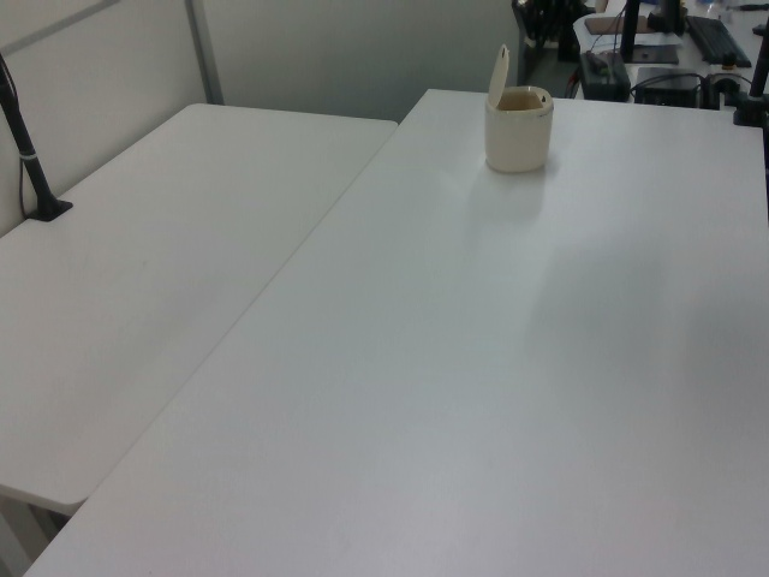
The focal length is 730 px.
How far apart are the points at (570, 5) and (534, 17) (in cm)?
5.4
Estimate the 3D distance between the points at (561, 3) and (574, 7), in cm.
3.9
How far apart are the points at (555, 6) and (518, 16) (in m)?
0.054
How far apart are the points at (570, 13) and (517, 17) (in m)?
0.091
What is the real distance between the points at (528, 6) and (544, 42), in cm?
8.0
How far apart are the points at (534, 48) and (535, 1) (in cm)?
8.3
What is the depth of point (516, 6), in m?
1.059
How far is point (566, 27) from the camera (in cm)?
110.9
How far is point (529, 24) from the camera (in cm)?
107.2
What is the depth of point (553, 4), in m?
1.054
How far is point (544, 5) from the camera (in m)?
1.060
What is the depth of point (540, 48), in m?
1.122
